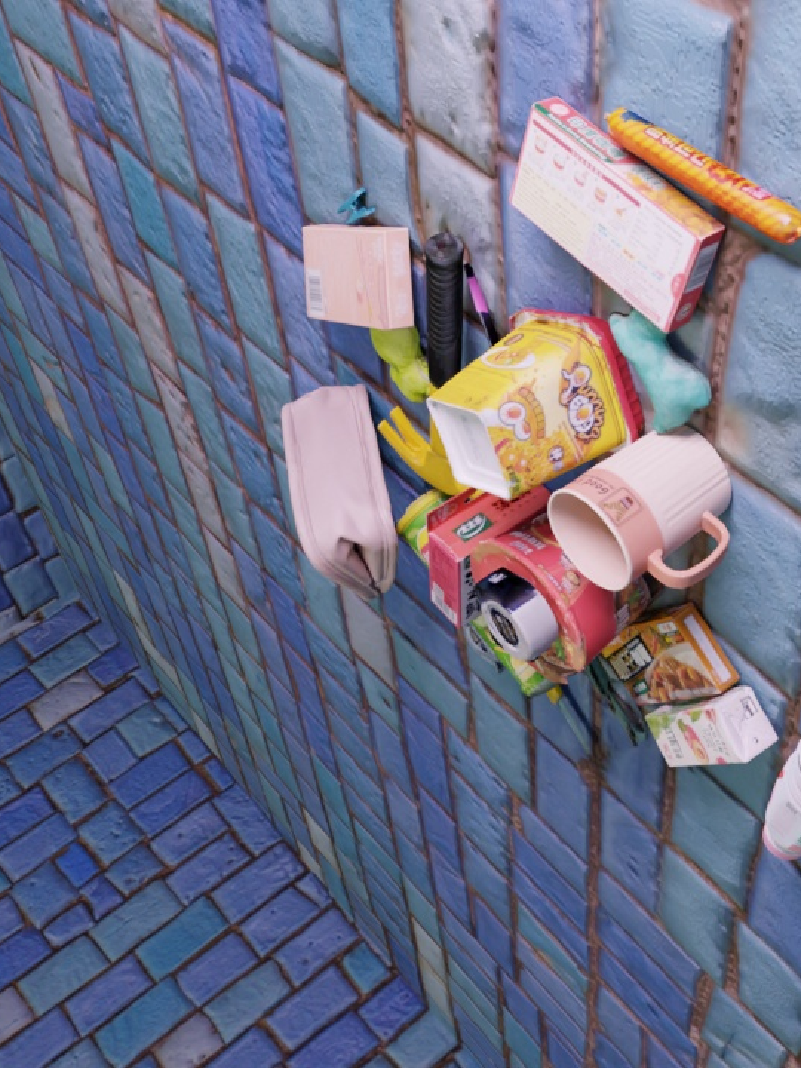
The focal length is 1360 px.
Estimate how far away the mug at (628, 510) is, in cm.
96.3
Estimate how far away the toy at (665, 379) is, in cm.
92.4
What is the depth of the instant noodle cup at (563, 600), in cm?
112.0
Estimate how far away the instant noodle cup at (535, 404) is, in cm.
100.6
